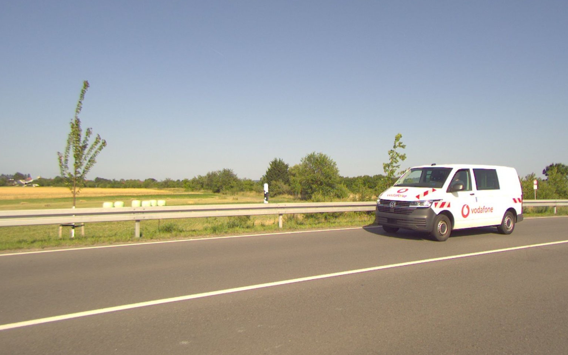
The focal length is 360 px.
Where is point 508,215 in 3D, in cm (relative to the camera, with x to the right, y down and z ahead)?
(664, 109, 1074)

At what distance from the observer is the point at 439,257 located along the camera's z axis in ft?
23.0

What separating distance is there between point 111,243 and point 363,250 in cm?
532

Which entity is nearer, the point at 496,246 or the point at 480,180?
the point at 496,246

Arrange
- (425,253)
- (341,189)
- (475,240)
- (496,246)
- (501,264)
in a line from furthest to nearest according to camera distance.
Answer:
1. (341,189)
2. (475,240)
3. (496,246)
4. (425,253)
5. (501,264)

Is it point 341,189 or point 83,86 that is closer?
point 83,86

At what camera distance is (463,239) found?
9052 millimetres

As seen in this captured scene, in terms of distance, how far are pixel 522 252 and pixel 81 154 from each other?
490 inches

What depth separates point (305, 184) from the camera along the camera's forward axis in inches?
3007

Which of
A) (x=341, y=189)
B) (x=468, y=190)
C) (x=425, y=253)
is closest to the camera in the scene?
(x=425, y=253)

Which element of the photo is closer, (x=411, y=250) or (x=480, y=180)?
(x=411, y=250)

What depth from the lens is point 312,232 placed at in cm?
959

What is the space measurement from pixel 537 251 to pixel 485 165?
3177 millimetres

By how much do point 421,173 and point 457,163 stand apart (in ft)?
3.68

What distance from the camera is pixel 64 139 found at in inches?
469

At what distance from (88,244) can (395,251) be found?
253 inches

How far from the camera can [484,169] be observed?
1024 cm

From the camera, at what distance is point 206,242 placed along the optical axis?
8.00 meters

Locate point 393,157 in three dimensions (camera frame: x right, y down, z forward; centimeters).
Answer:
(584, -103, 1934)

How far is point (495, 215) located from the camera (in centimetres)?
1039

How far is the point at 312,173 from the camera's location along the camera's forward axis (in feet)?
245

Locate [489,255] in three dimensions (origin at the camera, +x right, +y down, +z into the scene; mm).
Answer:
(4108, 1495, 7282)

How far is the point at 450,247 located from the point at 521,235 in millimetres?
3449
